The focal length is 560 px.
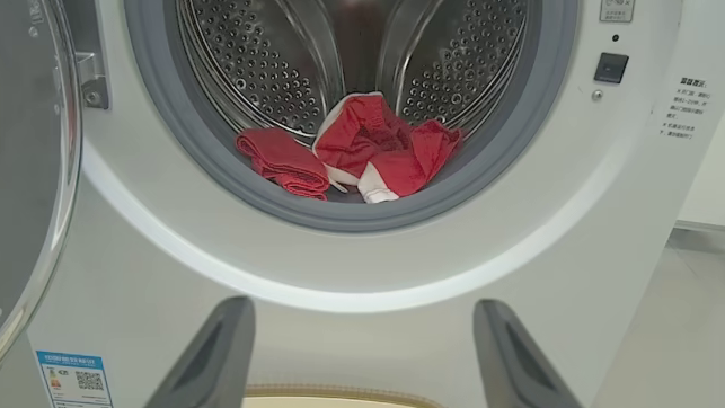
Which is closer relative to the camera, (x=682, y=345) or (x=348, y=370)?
(x=348, y=370)

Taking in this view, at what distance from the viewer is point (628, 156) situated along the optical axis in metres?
0.434

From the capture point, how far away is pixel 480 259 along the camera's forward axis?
50.3 centimetres

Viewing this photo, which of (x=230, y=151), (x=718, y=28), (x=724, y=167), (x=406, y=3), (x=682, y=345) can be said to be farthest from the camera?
(x=724, y=167)

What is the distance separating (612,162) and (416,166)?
0.547 feet

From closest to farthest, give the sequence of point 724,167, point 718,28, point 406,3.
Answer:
1. point 718,28
2. point 406,3
3. point 724,167

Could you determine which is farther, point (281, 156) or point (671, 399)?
point (671, 399)

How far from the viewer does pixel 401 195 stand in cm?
49.3

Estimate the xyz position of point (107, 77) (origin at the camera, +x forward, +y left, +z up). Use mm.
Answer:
(430, 196, 97)

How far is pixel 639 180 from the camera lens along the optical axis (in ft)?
1.454

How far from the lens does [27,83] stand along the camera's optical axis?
0.310 m

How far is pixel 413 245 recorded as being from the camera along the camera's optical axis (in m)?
0.500

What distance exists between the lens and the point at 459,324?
0.516 meters

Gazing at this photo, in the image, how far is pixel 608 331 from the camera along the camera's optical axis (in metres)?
0.520

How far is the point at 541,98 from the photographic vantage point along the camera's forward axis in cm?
43.1

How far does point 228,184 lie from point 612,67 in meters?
0.321

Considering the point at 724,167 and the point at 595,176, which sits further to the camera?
the point at 724,167

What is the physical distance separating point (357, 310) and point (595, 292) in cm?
22.0

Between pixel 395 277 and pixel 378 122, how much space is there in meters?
0.151

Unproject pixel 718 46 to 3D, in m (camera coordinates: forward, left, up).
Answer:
(0.391, -0.258, 0.114)

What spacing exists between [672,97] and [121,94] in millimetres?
423

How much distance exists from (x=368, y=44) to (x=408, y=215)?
1.007ft

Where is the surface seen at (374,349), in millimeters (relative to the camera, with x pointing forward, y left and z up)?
(535, -13, -144)
